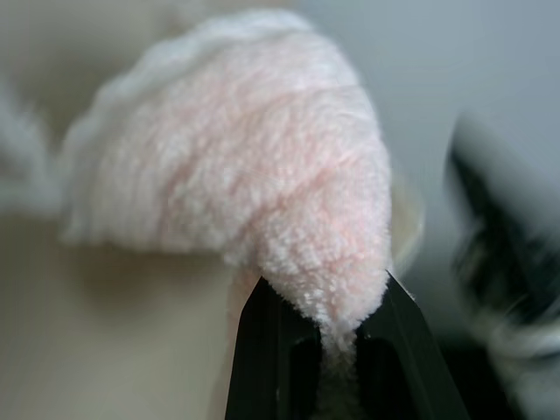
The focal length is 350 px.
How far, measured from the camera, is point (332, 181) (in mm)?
62

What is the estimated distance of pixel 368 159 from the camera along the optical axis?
2.57 inches

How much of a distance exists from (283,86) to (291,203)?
2.4 cm

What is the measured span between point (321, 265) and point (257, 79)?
0.126ft

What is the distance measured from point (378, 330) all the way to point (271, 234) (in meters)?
0.025

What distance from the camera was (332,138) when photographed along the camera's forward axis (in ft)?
0.203

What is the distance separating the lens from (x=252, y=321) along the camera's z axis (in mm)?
63

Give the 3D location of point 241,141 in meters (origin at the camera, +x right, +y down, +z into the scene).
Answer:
(-0.007, -0.013, 0.064)

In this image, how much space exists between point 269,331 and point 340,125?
39 millimetres

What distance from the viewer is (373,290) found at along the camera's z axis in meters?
0.063

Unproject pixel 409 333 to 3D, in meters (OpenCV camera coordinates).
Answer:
(0.023, 0.022, 0.061)

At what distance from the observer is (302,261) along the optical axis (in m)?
0.061

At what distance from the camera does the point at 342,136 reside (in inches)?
2.48

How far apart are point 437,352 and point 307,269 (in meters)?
0.027

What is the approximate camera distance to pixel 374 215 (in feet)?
0.209

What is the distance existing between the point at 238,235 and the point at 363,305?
26 mm

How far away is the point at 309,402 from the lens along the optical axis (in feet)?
0.218

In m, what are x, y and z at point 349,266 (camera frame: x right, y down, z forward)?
(0.012, 0.010, 0.061)
